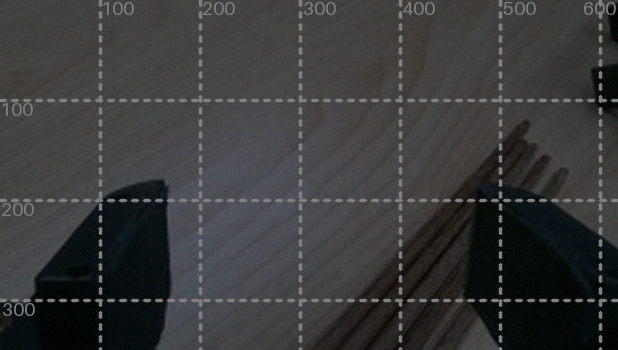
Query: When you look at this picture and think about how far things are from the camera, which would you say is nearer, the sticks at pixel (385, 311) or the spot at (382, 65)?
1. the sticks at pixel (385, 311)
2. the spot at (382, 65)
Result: 1
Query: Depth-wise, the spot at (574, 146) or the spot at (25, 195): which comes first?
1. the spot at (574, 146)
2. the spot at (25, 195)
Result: 2
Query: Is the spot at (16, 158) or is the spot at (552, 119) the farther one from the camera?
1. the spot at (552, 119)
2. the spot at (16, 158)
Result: 1
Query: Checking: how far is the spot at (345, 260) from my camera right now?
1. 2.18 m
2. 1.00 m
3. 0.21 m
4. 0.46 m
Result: 3
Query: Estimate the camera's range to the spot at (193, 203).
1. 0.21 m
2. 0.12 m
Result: 1
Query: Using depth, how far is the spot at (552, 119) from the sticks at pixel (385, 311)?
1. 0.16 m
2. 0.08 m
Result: 1
